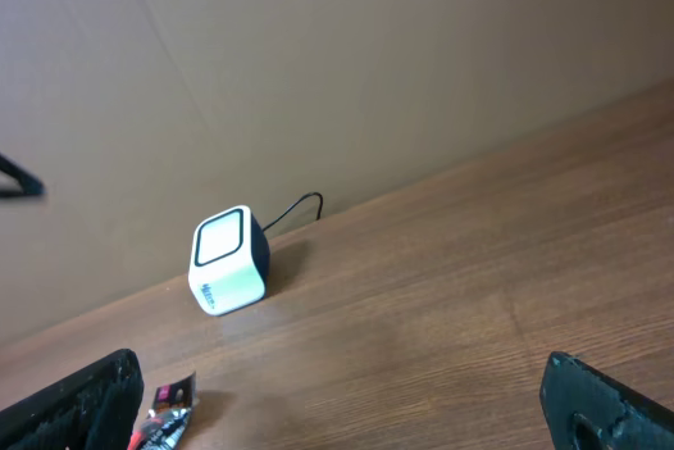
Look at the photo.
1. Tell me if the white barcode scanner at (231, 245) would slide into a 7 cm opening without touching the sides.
nope
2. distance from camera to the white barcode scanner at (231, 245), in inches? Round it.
20
